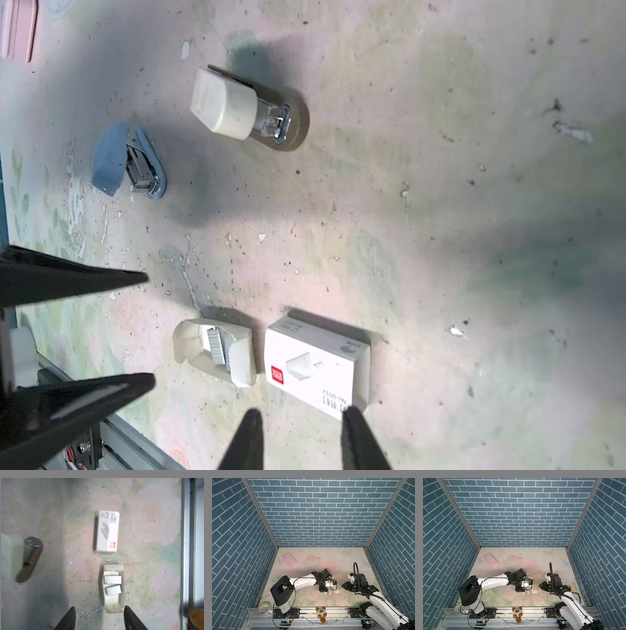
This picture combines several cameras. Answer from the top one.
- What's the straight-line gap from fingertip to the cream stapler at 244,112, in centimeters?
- 11.5 centimeters
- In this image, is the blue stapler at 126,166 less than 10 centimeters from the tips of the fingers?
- No
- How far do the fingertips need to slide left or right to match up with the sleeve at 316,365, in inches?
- 0.4 inches right
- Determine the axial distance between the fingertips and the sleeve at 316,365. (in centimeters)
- 6.0 centimeters
